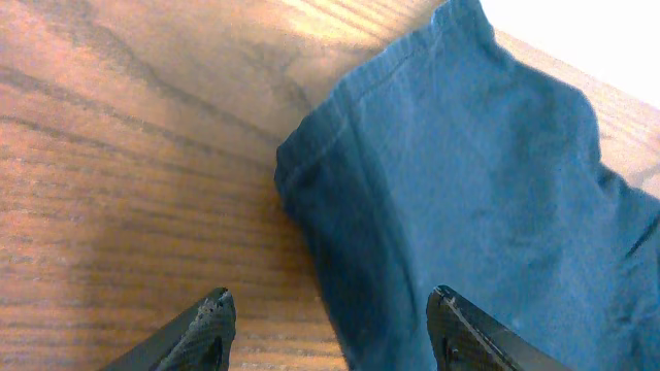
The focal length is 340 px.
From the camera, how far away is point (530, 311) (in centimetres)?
18.2

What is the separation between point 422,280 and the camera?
157mm

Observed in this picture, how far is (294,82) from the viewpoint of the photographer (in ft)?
0.532

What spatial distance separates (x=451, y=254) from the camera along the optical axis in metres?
0.171

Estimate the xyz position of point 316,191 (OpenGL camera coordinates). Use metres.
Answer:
(-0.007, -0.002, -0.144)

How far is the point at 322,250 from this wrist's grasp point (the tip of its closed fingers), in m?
0.046

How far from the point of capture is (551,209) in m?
0.199

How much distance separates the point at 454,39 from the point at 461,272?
14.3 cm

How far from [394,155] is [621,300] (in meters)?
0.191

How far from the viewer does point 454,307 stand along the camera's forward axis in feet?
0.267

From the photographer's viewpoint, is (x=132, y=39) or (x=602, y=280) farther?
(x=602, y=280)

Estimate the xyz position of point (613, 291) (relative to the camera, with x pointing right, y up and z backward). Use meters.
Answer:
(0.185, -0.069, -0.218)

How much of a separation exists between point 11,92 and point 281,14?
115 mm

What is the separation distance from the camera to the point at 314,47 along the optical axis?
17.4cm

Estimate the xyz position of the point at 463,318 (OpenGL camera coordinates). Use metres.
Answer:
(0.030, -0.030, -0.075)

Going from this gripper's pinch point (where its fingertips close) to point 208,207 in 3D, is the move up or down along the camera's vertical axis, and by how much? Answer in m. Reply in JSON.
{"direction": "up", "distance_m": 0.025}

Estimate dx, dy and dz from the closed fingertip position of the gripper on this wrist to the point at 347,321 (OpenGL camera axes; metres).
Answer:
(0.007, -0.022, -0.043)

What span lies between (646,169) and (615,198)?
0.329 feet

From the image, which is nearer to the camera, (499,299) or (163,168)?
(163,168)

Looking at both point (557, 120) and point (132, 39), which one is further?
point (557, 120)

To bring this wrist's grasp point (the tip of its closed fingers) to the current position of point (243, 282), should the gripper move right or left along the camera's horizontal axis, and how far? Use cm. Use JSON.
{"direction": "left", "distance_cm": 3.3}

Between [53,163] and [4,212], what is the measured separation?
20 millimetres

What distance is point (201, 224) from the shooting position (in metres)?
0.126

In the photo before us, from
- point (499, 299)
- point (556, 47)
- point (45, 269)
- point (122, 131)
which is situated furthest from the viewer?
point (556, 47)

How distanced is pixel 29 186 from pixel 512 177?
227 mm

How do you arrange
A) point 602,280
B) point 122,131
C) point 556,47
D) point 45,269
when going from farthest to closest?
1. point 556,47
2. point 602,280
3. point 122,131
4. point 45,269

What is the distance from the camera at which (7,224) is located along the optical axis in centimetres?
10.2
